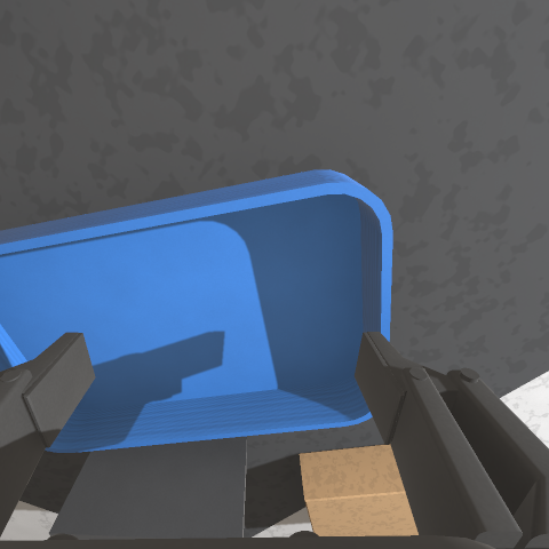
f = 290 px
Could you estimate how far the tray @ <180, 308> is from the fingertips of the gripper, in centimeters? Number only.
4.4

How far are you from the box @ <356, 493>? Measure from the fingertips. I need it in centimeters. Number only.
13.9

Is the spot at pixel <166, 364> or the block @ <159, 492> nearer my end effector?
spot at pixel <166, 364>

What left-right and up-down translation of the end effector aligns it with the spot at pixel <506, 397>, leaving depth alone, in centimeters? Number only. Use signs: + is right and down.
(16.2, 6.5)

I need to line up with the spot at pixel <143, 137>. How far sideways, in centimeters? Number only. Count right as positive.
-3.1

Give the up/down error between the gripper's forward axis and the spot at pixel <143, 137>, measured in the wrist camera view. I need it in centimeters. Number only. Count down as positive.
-7.6

